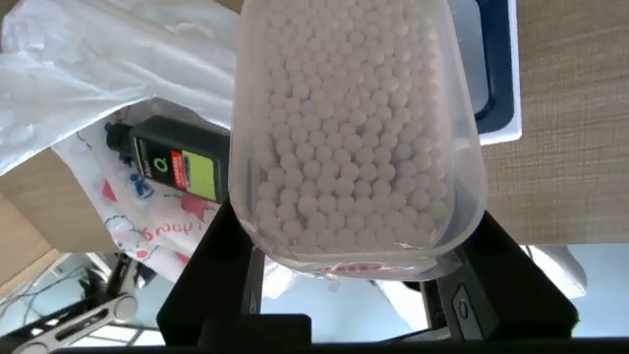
The spot at pixel (600, 33) or the spot at pixel (134, 26): which one is farther away from the camera? Answer: the spot at pixel (134, 26)
The spot at pixel (500, 189) or the spot at pixel (58, 106): which one is farther away from the camera? Answer: the spot at pixel (500, 189)
510 mm — is the spot at pixel (166, 73) closer than that to the camera? (yes/no) Answer: yes
For this image, determine the depth of the spot at pixel (537, 78). No need to be exact. Answer: roughly 220 mm
What's the distance from my viewpoint to the spot at pixel (181, 55)? No need to be exact. Answer: roughly 234 mm
